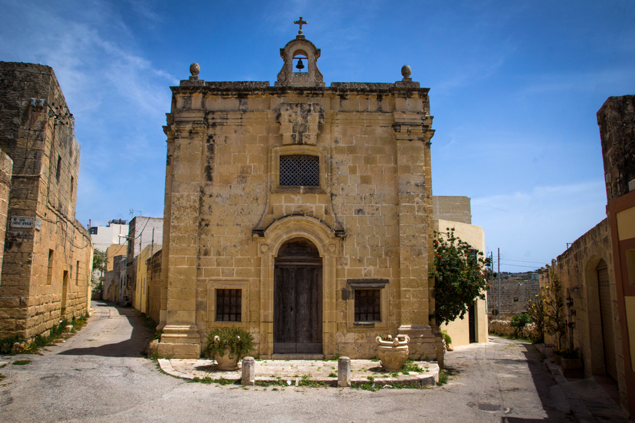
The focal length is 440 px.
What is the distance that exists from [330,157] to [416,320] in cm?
438

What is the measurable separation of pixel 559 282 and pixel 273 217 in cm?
871

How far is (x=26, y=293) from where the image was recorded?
9953 millimetres

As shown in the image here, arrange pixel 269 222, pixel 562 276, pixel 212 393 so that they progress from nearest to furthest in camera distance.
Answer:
pixel 212 393
pixel 269 222
pixel 562 276

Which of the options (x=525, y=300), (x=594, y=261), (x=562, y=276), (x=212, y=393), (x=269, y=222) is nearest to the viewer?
(x=212, y=393)

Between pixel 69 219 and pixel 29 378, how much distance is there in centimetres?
804

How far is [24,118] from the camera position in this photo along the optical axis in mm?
10609

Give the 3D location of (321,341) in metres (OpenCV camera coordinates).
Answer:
(0.08, 3.06, 10.34)

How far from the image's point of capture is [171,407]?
6574 millimetres

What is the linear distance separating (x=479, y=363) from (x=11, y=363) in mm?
11185

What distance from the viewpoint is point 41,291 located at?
36.2 feet

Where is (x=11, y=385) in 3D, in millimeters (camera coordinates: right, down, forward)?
(-5096, 2901, 7281)

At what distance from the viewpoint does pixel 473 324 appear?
59.3ft

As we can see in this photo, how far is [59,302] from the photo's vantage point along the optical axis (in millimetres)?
13242

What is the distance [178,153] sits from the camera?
10.7m

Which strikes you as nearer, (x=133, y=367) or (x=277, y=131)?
(x=133, y=367)

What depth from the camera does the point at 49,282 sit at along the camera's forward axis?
12.0m

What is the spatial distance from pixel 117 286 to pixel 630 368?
117ft

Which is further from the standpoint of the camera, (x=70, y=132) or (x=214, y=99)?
(x=70, y=132)

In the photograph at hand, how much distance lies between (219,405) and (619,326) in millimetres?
6169

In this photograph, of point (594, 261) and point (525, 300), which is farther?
point (525, 300)

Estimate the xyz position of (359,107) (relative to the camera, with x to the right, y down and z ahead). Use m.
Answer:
(1.07, -2.61, 11.01)

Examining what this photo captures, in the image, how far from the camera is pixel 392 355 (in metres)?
8.74
